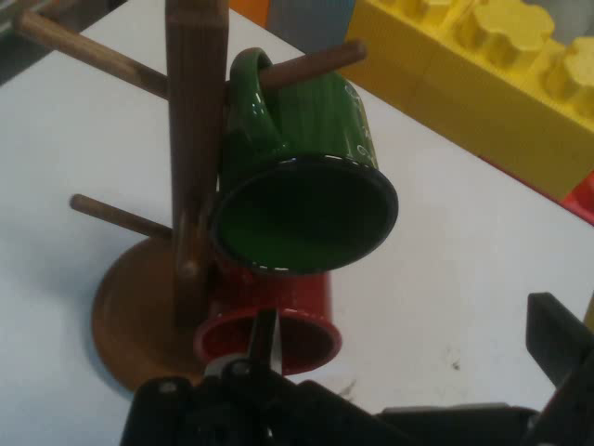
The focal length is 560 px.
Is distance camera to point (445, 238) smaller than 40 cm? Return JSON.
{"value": false}

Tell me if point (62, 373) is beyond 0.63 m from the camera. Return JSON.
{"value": false}

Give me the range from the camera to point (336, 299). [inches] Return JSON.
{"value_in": 18.8}

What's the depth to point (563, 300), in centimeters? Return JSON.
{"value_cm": 51.7}

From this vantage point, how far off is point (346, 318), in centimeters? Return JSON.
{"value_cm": 47.0}

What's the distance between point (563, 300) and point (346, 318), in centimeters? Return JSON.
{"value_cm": 20.7}

